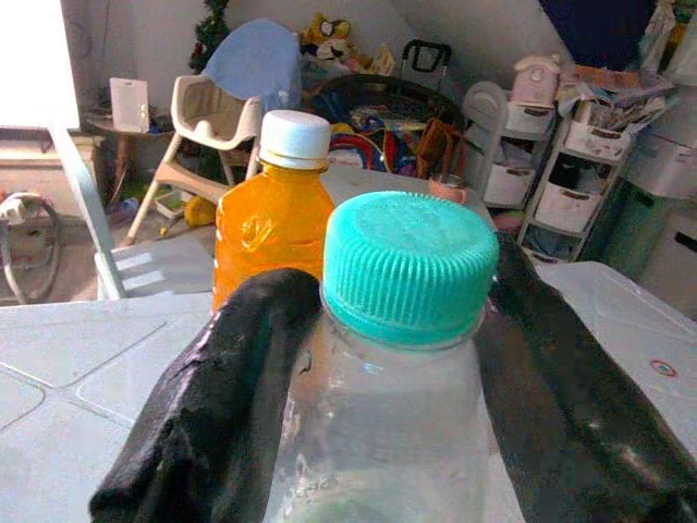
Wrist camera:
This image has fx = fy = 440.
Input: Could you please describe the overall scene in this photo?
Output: Two black gripper fingers are around a clear bottle above a pale table, with a bottle of orange liquid just behind it. The background is a cluttered room with a high chair, storage shelves on the right and a pile of toys and other belongings under a sloping wall.
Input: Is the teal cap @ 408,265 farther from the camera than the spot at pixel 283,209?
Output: nope
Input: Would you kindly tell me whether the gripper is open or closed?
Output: The gripper's fingers are partly open, with a bottle between them.
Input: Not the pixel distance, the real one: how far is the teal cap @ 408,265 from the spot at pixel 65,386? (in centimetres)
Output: They're about 30 cm apart.
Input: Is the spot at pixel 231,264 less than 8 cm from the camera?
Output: nope
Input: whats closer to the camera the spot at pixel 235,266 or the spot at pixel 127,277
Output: Closer: the spot at pixel 235,266
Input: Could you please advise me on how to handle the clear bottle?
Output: Hold it gently but securely around its sides and keep it upright, since squeezing too hard could crush it.
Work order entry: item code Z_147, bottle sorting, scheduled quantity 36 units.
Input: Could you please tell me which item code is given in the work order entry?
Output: Z_147
